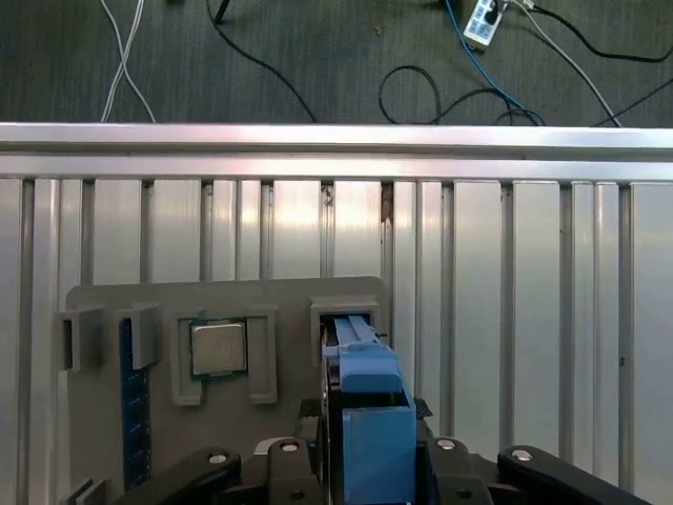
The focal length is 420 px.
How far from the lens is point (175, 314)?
0.259 metres

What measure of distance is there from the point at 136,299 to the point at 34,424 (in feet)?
0.362

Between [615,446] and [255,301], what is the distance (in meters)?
0.258

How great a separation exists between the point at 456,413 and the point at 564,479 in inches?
7.35

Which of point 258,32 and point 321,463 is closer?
point 321,463

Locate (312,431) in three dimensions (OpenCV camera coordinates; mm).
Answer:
(-6, 53, 126)

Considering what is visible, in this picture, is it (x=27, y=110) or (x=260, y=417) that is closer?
(x=260, y=417)

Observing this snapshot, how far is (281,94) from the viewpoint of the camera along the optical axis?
112.7 cm

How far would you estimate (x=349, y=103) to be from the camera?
1.127m

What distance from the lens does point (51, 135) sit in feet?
0.903

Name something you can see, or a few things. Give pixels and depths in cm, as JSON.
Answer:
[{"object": "square chip", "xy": [218, 346], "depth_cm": 25.7}]

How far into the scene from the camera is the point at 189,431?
26.5 centimetres

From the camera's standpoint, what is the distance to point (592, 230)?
279 millimetres

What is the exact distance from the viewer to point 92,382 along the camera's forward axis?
0.265 m

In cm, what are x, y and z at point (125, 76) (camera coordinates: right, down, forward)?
(-57.0, -49.5, 113.1)

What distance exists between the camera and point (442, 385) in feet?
0.911

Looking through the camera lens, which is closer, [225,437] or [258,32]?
[225,437]

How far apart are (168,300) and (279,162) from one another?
0.115m
